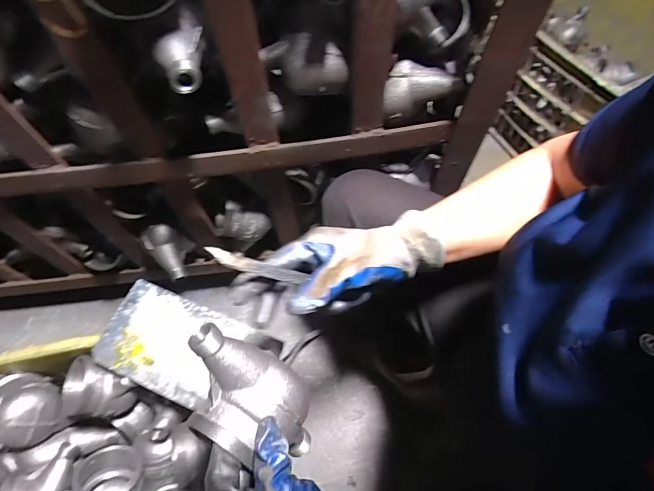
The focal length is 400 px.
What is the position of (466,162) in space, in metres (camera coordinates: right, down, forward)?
(0.202, -0.121, 0.576)

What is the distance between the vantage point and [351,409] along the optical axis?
788mm

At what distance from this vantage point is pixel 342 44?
0.400m

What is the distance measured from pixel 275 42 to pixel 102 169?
27.0cm

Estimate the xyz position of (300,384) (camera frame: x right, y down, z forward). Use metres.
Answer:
(-0.022, 0.116, 0.332)

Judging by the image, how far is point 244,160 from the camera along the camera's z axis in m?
0.509

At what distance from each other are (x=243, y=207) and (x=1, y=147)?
30.9cm

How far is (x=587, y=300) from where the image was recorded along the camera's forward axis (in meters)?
0.229

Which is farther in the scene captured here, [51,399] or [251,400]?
[51,399]

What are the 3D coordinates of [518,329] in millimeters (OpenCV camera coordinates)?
(136, 60, 281)

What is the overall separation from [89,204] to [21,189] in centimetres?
8.8

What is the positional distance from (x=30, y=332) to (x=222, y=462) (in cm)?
83.9

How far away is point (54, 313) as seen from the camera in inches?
35.35

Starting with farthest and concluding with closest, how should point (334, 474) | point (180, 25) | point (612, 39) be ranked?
point (612, 39) > point (334, 474) > point (180, 25)

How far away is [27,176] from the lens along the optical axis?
49.7 cm

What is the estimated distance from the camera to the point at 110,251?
2.541 ft

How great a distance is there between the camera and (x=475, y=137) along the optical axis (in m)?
0.533

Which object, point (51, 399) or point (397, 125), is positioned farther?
point (51, 399)

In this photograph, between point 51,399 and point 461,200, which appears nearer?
point 461,200

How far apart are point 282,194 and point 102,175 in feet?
0.787

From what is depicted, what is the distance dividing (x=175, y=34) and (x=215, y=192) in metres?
0.355

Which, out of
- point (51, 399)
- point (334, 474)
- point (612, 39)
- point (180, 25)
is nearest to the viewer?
point (180, 25)

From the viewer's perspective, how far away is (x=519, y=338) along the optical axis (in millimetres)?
280
